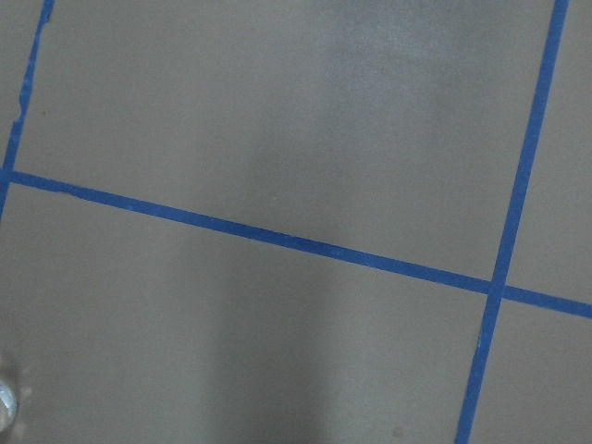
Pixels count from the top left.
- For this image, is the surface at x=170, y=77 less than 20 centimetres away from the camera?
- no
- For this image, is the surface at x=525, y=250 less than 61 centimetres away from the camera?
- yes
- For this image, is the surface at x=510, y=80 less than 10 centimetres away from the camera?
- no
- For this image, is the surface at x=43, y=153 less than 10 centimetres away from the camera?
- no
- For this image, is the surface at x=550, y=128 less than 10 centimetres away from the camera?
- no
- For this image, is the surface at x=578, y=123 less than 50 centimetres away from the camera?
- yes
